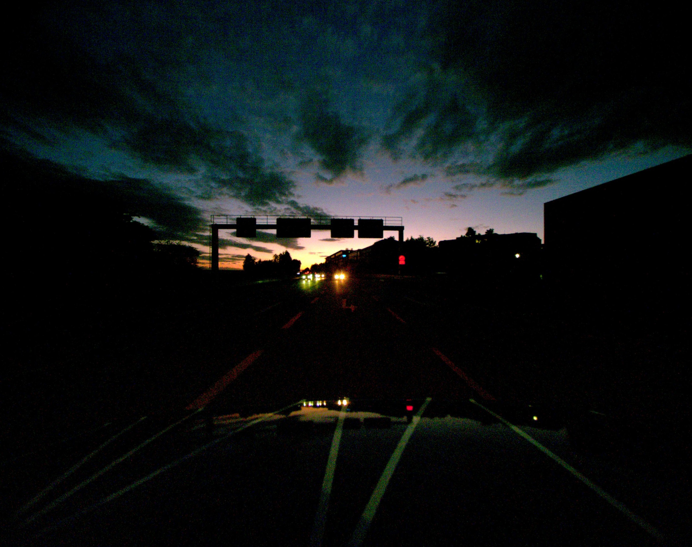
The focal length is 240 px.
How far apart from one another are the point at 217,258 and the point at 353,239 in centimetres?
1573

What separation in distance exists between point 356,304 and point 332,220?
56.9 feet

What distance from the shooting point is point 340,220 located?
2790 centimetres

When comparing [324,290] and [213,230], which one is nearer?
[324,290]

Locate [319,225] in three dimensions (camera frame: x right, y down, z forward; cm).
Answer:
(-323, -584, 2785)

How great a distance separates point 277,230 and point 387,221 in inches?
505

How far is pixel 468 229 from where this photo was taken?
201ft

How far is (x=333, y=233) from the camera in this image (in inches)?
1132

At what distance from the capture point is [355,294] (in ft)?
60.3

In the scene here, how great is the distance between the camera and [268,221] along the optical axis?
27586mm

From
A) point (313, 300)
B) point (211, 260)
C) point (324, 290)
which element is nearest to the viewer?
point (313, 300)

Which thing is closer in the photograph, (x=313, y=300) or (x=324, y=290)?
(x=313, y=300)

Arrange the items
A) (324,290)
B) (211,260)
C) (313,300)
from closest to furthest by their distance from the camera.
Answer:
(313,300), (324,290), (211,260)

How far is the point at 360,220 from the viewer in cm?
2828

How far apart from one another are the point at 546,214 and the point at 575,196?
20.2 ft

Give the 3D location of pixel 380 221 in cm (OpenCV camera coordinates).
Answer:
(401, -648, 2902)

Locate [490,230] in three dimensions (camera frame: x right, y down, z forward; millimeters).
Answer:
(27001, -8580, 45852)

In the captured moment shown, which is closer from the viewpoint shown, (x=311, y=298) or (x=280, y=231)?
(x=311, y=298)

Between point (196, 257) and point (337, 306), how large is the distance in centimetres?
2236

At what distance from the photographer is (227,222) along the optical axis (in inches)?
1070

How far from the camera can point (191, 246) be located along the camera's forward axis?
25507mm

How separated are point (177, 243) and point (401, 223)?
23785 mm

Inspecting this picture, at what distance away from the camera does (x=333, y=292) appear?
21337mm
